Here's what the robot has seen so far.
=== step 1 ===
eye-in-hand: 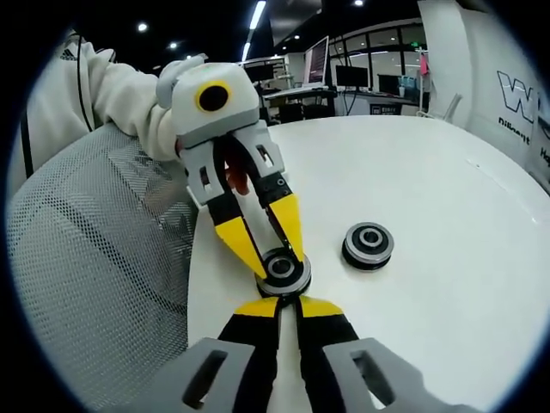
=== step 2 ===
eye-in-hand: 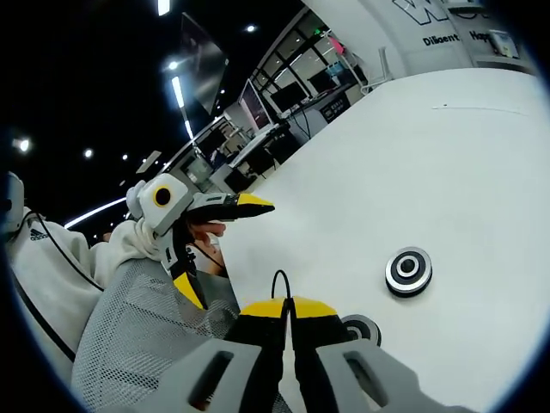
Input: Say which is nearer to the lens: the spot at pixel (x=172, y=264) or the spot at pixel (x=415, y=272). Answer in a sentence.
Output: The closer one is the spot at pixel (x=415, y=272).
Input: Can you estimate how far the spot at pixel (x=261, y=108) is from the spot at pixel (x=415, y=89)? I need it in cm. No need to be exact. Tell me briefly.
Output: Looks like 64 cm.
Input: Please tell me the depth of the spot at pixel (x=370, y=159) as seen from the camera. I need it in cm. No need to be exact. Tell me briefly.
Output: Somewhere near 30 cm.
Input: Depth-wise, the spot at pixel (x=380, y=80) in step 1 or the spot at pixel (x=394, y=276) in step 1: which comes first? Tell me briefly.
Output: Looks like the spot at pixel (x=394, y=276) in step 1.
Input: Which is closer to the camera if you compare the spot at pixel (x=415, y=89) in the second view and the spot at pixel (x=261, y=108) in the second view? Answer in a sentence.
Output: The spot at pixel (x=415, y=89) in the second view is closer to the camera.
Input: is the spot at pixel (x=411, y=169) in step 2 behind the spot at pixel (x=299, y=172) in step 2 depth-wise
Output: no
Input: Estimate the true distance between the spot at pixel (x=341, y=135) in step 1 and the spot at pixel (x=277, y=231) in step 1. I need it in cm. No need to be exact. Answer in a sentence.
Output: I get 36 cm.
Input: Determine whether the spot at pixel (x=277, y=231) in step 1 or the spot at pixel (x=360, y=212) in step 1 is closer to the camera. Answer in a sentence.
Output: The closer one is the spot at pixel (x=277, y=231) in step 1.
